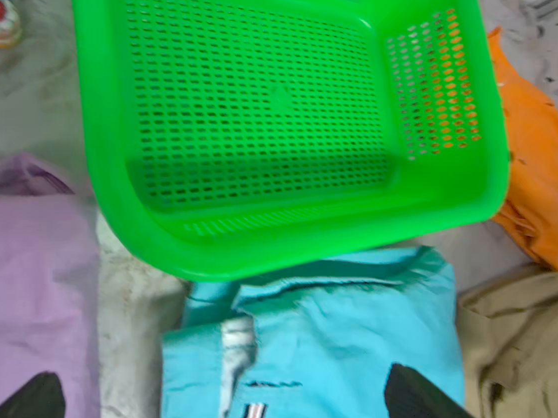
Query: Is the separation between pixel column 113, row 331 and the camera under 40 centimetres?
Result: yes
